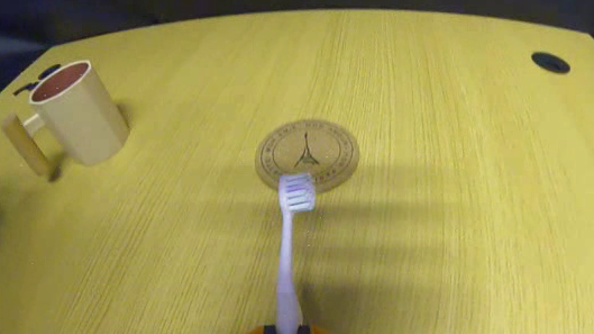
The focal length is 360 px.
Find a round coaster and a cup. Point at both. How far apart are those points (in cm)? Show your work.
Round coaster: pixel (308, 145), depth ≈ 32.8 cm
Cup: pixel (73, 108), depth ≈ 30.7 cm
Gap in the image plane ≈ 22.9 cm
Depth gap = 32.8 − 30.7 = 2.1 cm
Straight-line distance = √(gap in the image plane² + depth gap²) = √(22.9² + 2.1²) = 23.0 cm
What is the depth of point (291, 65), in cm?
42.3
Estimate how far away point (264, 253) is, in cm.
26.0
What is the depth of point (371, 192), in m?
0.28
